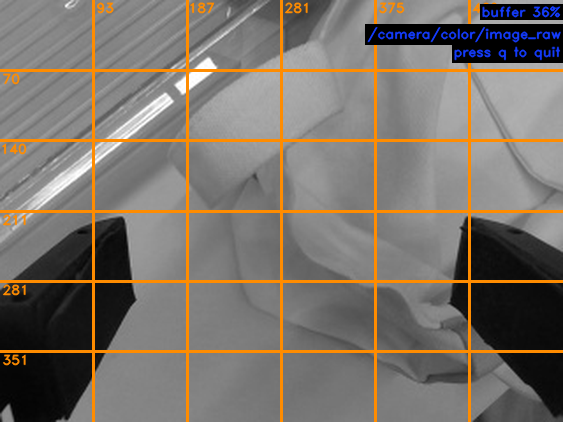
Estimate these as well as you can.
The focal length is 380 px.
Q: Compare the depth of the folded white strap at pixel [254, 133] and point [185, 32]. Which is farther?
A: Looking at the folded white strap at pixel [254, 133] and point [185, 32], the one further back is point [185, 32].
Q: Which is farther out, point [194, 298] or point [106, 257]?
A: Between point [194, 298] and point [106, 257], the more distant from the lens is point [194, 298].
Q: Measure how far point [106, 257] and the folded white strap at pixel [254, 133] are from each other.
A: In the real scene, point [106, 257] and the folded white strap at pixel [254, 133] are separated by 5.1 centimeters, point to point.
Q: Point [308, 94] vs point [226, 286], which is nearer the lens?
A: In the comparison between point [308, 94] and point [226, 286], the closer to the camera is point [308, 94].
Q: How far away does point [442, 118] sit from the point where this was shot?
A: The depth at point [442, 118] is 23.4 centimeters.
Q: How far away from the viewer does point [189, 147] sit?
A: Point [189, 147] has a depth from the camera of 11.4 centimeters.
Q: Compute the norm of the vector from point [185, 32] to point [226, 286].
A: Point [185, 32] and point [226, 286] are 13.8 centimeters apart.
